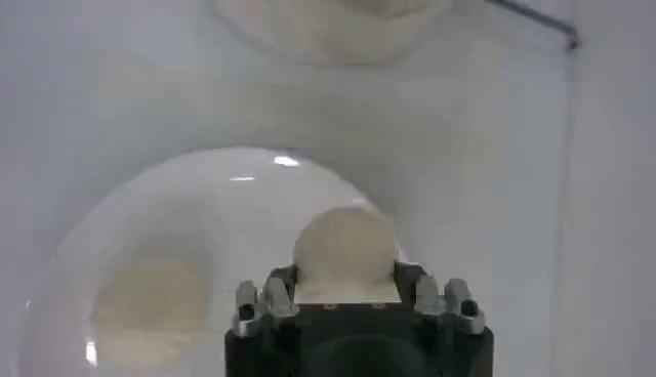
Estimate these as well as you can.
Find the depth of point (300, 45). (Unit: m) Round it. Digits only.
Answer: 0.32
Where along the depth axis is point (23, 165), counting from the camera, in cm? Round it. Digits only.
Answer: 26
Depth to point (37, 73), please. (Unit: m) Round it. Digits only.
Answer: 0.26
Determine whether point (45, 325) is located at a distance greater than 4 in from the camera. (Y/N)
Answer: Y
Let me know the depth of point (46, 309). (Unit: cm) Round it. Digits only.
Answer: 24
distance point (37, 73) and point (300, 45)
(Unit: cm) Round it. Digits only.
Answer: 22
